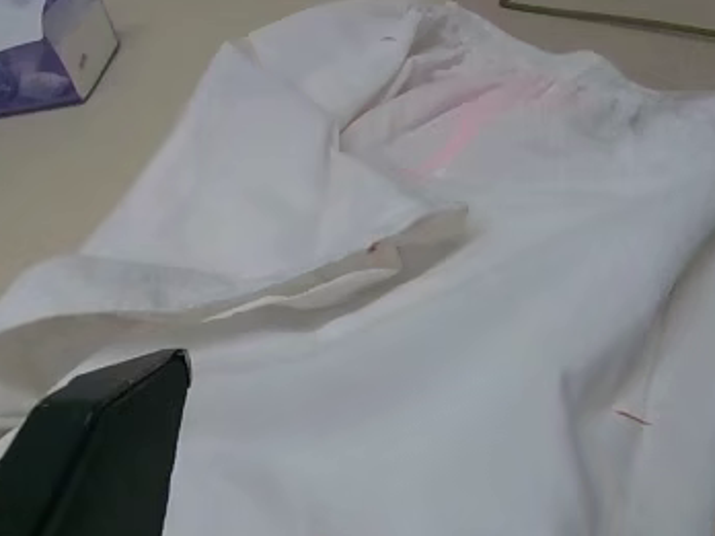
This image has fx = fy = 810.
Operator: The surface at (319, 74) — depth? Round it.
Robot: 44 centimeters
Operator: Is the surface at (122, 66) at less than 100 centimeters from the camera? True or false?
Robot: true
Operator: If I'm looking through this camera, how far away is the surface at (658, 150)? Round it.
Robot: 34 centimeters
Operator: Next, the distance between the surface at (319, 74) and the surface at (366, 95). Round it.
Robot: 3 centimeters
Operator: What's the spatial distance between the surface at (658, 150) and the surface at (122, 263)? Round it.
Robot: 23 centimeters
